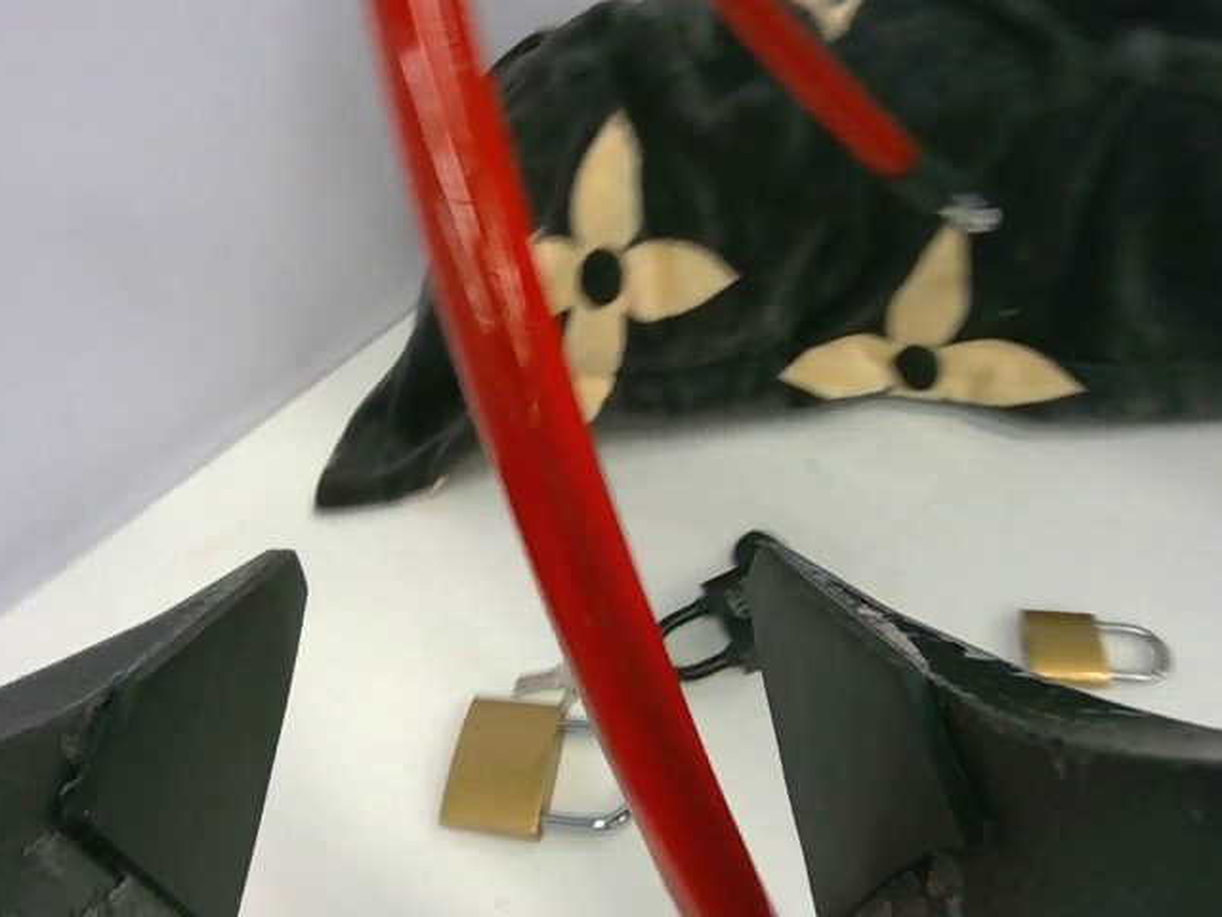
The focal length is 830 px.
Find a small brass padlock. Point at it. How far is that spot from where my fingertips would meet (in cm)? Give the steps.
Where the fingertips would meet: at (526, 564), depth ≈ 14.9 cm
Small brass padlock: at (1068, 658), depth ≈ 37.7 cm
Forward = object depth − fingertip depth = 37.7 − 14.9 = 22.8 cm
Right of the fingertips ≈ 24.7 cm
Down from the fingertips ≈ 7.2 cm
Total distance = √(forward² + right² + down²) = √(22.8² + 24.7² + 7.2²) = 34.4 cm
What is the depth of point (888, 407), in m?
0.52
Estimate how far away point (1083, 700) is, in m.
0.08
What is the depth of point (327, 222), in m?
0.69
